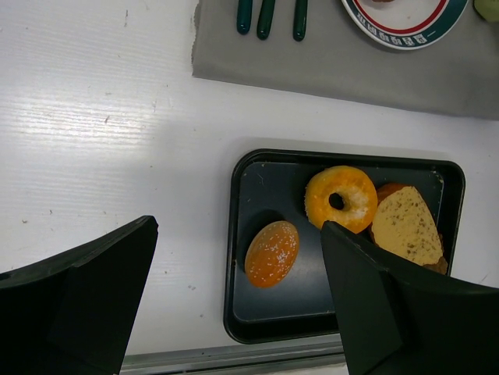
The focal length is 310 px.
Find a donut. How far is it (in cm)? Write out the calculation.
Position in the image: (345, 181)
Endpoints: (306, 193), (376, 203)
Apparent span = √((376 - 306)² + (203 - 193)²) = 71 px
True span ≈ 8.9 cm
Distance from the camera = focal length · true span / apparent span = 310 · 8.9 / 71 = 38.9 cm
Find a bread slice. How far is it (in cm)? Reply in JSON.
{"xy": [404, 228], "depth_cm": 40.1}
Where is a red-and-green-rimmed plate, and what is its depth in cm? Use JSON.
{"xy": [406, 25], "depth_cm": 37.3}
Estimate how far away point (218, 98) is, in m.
0.339
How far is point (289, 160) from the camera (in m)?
0.369
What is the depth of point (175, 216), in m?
0.348
